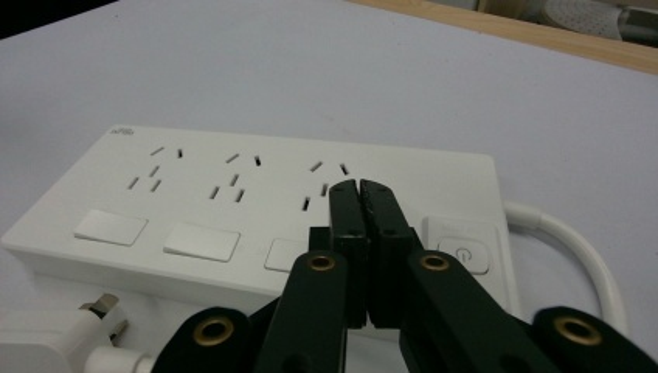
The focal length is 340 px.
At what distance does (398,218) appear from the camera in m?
0.09

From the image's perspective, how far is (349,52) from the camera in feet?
0.94

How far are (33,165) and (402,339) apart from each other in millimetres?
254

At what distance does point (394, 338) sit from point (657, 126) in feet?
0.70

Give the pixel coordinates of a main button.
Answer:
(464, 254)

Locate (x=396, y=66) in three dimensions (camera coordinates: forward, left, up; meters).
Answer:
(0.267, -0.055, 0.096)

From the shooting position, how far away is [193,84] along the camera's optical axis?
0.27 meters

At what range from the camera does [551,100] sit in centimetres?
22.4

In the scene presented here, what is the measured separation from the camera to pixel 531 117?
21.4cm

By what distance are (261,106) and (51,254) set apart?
150 millimetres

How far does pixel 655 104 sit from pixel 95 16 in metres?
0.53

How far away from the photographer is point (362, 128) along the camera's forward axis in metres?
0.22

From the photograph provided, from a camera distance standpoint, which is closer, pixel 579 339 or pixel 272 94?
pixel 579 339

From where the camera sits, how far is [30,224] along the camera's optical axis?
150 millimetres

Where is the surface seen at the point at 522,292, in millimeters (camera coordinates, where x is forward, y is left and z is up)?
(138, -81, -44)

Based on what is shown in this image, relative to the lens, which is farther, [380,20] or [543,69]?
[380,20]

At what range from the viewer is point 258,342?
61mm

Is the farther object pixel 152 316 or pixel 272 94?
pixel 272 94
